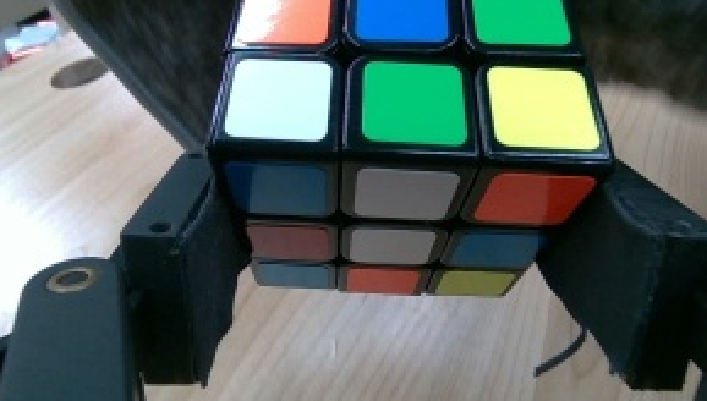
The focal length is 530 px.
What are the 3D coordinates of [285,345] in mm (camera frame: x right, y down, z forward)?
(-26, 55, 203)

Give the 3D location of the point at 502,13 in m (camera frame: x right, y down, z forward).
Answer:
(0.025, -0.031, 0.088)

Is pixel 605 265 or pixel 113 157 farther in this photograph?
pixel 113 157

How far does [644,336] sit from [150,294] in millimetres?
69

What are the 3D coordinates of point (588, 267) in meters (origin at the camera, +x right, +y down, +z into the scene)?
(0.038, 0.011, 0.088)

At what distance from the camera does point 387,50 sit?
3.35 inches

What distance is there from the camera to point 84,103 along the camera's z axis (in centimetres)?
36.5

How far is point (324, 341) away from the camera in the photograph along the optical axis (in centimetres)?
20.3

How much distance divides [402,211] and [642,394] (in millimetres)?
134

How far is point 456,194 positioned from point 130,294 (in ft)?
0.17

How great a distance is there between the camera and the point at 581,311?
3.57 inches

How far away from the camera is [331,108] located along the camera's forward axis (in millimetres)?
81

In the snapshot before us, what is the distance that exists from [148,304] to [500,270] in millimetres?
65

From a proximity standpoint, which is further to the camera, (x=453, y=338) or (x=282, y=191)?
(x=453, y=338)

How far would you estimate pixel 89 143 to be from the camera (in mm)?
326

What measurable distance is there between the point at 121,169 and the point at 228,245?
236 mm

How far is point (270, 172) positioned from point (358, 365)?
130 mm

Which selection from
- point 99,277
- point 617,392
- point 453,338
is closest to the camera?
point 99,277

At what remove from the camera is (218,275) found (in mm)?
88

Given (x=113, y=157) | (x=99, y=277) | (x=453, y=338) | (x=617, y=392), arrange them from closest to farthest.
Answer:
(x=99, y=277)
(x=617, y=392)
(x=453, y=338)
(x=113, y=157)

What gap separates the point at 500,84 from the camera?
83 millimetres

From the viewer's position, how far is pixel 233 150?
0.08 meters
